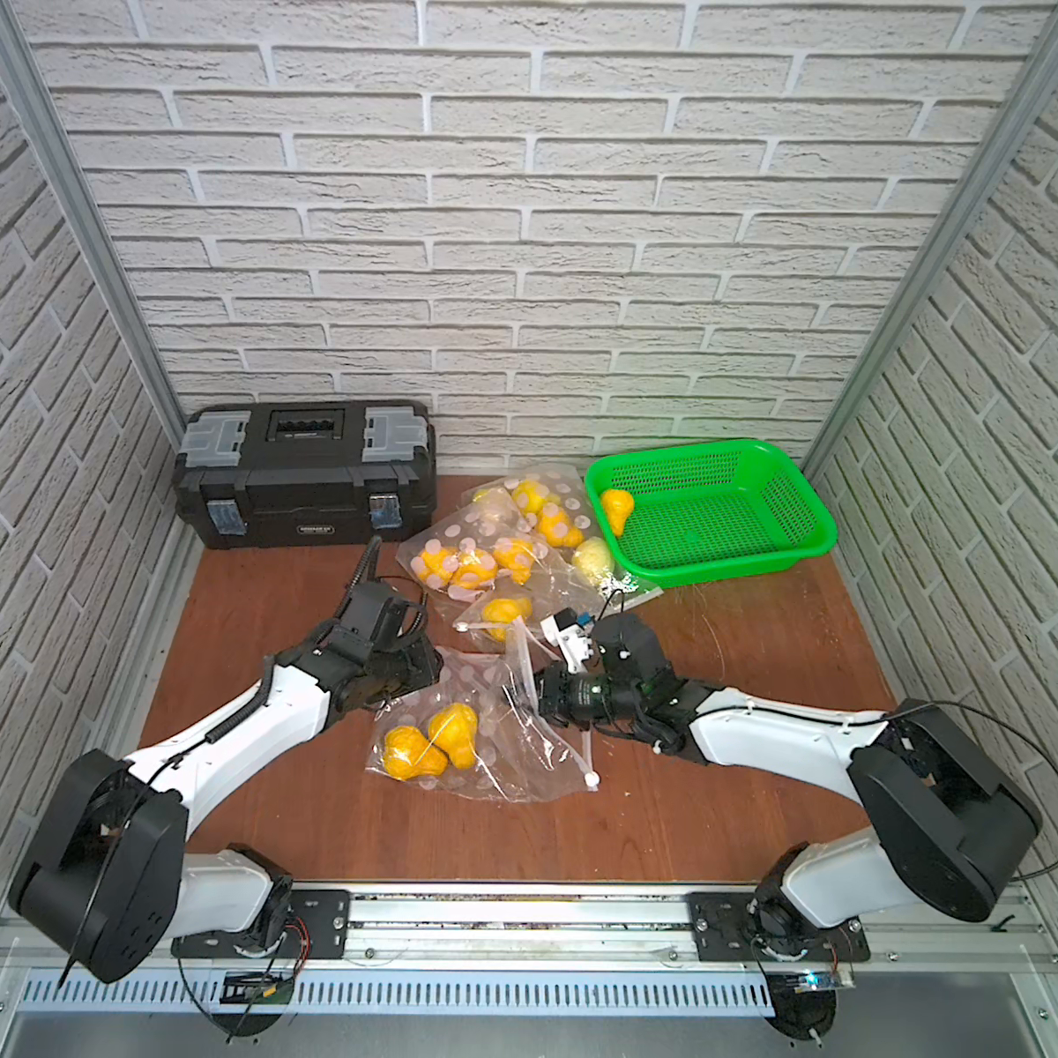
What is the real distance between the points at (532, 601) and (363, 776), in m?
0.37
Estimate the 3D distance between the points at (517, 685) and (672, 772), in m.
0.27
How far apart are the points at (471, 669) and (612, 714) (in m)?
0.26
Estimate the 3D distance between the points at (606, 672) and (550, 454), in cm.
60.5
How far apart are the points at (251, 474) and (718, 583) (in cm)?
78.3
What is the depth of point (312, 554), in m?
1.10
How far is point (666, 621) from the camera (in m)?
1.03
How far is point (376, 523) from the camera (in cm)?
104.6
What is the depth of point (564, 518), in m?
1.08
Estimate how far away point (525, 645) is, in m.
0.82
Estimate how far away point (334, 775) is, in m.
0.87
